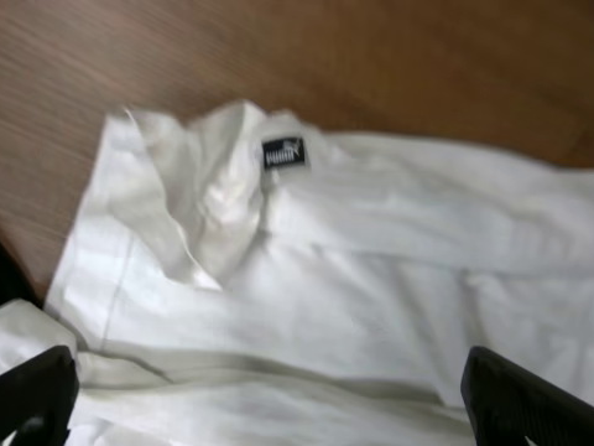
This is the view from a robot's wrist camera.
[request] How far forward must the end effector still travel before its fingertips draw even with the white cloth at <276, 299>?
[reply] 0.104 metres
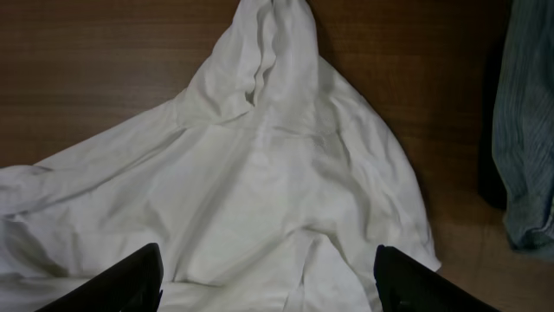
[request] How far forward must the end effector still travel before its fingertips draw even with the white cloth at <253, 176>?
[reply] 0.170 metres
